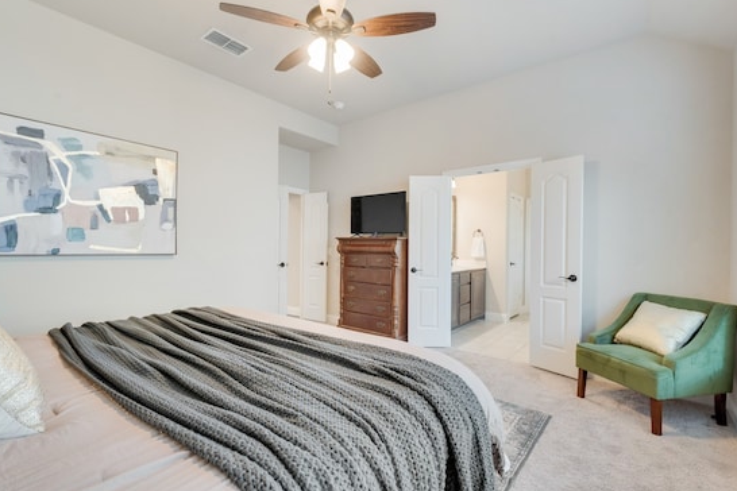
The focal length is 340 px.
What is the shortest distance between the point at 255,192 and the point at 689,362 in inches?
156

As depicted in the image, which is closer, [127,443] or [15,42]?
[127,443]

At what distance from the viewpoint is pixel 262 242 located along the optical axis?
403 centimetres

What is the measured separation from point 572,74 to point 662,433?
3.00m

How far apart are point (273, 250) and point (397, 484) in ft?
11.6

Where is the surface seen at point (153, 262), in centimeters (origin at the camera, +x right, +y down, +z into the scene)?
(-200, 16, 309)

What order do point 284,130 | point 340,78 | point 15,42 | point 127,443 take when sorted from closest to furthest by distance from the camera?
point 127,443
point 15,42
point 340,78
point 284,130

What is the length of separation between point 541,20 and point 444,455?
3.18m

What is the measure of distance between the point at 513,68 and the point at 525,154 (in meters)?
0.87

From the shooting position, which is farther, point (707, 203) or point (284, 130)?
point (284, 130)

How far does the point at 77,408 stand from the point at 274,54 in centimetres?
316

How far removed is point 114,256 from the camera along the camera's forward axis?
9.31ft

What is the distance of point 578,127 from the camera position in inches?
131

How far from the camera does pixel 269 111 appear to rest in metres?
4.11

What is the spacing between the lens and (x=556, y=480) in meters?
1.79

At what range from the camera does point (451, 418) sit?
1.11 m

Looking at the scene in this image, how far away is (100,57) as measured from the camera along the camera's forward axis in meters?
2.76

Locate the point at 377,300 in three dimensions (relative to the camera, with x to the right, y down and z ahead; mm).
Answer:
(90, 684, 4302)

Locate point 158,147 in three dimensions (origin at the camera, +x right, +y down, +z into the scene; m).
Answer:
(-1.95, -0.90, 3.09)

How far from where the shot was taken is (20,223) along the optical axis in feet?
7.67

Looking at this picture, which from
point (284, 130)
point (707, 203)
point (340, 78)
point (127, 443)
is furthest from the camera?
point (284, 130)

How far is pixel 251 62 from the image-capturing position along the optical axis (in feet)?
10.9
